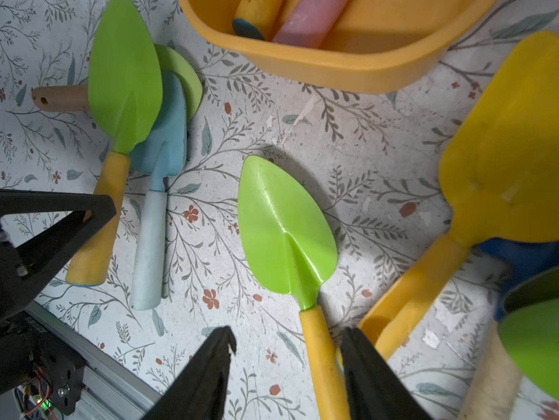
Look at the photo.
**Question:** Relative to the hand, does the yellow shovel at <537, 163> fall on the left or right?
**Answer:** right

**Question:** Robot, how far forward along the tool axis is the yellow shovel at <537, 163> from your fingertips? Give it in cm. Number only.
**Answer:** 5.8

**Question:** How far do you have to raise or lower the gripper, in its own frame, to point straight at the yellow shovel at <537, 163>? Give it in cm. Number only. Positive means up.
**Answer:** 5.1

